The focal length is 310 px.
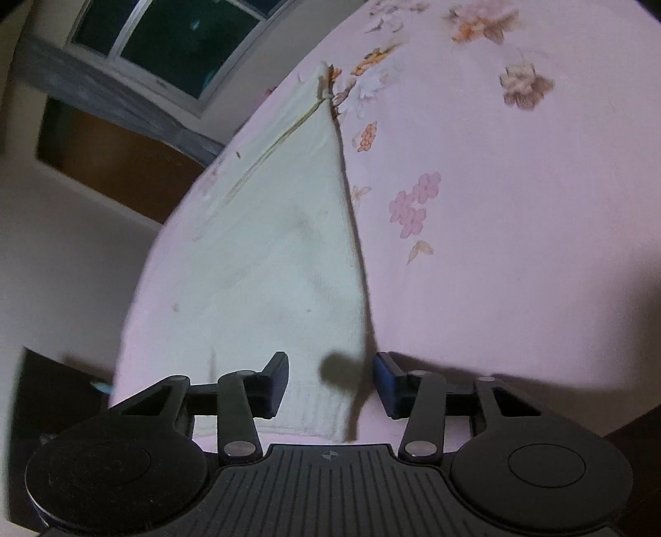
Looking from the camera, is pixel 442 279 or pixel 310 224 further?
pixel 310 224

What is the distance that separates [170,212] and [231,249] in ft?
8.89

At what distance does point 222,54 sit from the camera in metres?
1.65

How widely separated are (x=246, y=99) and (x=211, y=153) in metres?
0.49

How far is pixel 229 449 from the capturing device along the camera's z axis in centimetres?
5.6

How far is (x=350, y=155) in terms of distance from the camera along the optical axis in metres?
0.28

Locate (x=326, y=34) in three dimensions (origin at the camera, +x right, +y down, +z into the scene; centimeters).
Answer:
(-3.7, -170.1, 156.3)

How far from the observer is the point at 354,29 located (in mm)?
487

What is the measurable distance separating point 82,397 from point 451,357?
236.6 centimetres

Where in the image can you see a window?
[173, 41]

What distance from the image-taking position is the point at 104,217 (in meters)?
2.32

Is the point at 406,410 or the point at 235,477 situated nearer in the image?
the point at 235,477

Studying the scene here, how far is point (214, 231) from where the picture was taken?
0.53 meters

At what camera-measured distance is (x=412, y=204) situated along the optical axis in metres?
0.20

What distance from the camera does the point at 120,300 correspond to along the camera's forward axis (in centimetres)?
218.5

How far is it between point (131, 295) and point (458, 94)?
280.2 centimetres

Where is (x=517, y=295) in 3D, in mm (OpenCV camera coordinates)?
(88, 5, 127)

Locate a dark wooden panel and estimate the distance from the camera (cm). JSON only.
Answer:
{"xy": [115, 161], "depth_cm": 205.9}

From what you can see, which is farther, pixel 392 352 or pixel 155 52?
pixel 155 52
